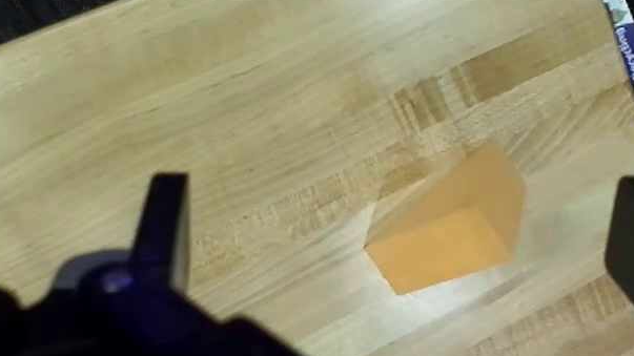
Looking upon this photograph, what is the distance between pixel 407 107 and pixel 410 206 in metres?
0.058

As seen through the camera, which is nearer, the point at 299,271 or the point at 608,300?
the point at 299,271

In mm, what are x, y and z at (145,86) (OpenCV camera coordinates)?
(-93, -50, 412)

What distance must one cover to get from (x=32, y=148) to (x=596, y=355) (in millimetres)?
370

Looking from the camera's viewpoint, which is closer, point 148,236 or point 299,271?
point 148,236

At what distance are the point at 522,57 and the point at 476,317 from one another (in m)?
0.161

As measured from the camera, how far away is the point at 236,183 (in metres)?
0.433

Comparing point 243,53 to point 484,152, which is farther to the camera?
point 484,152

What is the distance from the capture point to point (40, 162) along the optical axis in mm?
397

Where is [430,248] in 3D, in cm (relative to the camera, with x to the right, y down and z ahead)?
(6.3, 3.9, 44.3)

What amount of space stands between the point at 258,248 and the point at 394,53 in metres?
0.139

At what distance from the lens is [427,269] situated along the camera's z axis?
0.452m

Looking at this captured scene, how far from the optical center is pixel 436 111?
46.6 centimetres

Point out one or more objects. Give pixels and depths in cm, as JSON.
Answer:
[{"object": "orange wedge", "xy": [444, 249], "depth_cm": 44.1}, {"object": "wooden table", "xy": [91, 88], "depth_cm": 40.2}]

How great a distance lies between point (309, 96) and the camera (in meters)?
0.442

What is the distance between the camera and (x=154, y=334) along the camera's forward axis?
0.100 metres

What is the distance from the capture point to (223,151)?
42.9 centimetres

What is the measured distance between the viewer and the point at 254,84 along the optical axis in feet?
1.416
